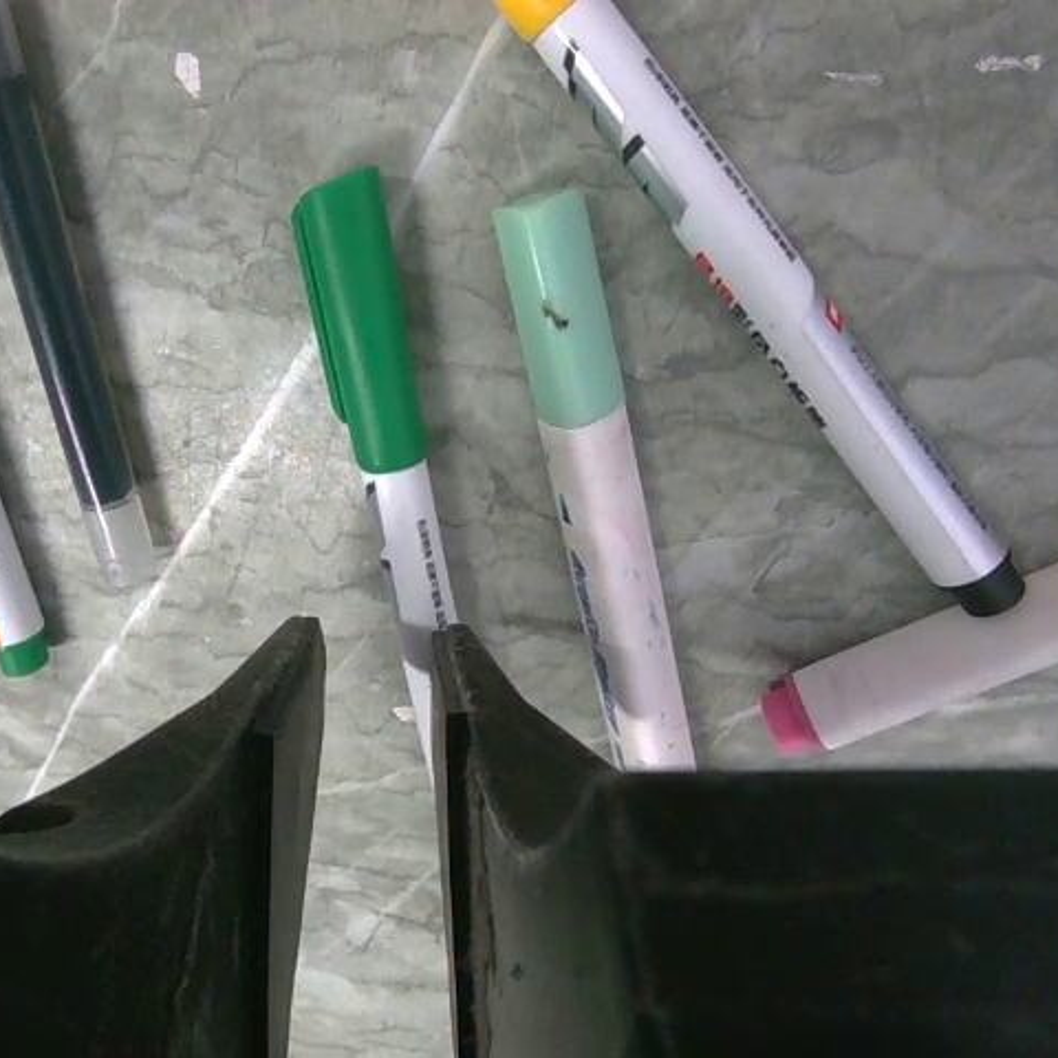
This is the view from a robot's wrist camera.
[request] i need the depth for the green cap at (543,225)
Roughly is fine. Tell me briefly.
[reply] 12 centimetres, roughly.
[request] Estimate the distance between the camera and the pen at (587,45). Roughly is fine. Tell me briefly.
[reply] 11 centimetres, roughly.
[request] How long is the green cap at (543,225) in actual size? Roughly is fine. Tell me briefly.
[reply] 3 centimetres, roughly.
